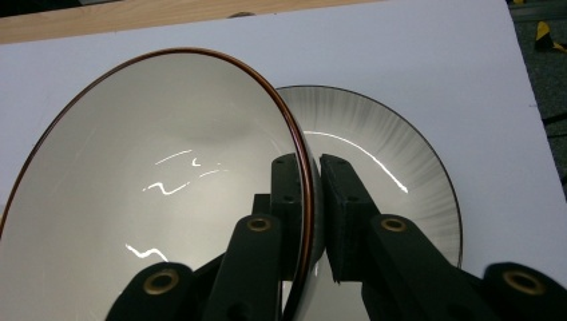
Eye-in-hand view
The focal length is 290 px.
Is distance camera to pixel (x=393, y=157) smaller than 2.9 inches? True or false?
false

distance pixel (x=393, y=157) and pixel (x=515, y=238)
about 3.0 inches

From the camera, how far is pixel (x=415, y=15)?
about 9.9 inches

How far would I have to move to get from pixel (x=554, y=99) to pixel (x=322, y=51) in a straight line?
about 33.2 inches

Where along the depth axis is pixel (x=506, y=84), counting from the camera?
about 7.9 inches

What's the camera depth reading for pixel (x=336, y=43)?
about 10.1 inches

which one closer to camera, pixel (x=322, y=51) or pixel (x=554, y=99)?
pixel (x=322, y=51)

